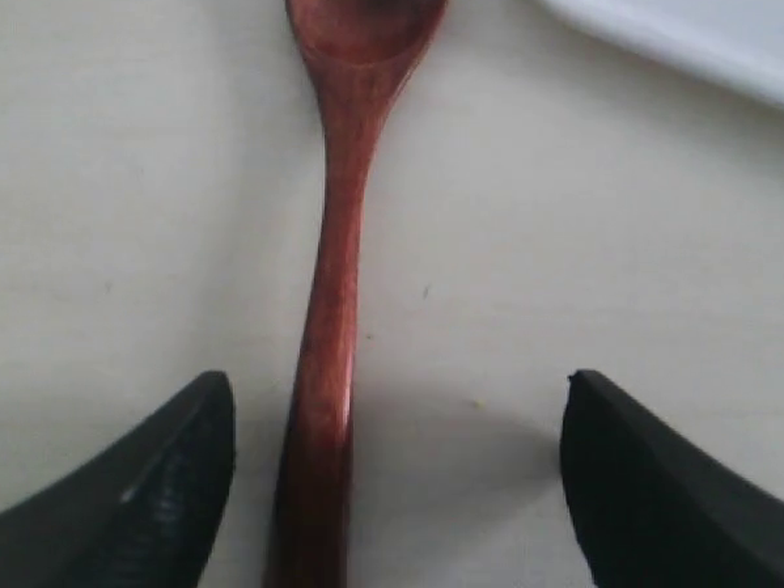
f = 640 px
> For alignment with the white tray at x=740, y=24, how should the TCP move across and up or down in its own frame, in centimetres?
right by 8.6, up by 6.7
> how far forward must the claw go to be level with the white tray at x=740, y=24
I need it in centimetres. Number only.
7.1
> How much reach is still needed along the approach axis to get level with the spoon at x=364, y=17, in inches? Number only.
2.5
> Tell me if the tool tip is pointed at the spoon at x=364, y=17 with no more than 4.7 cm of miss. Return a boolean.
False
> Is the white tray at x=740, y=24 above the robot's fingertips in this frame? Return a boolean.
True
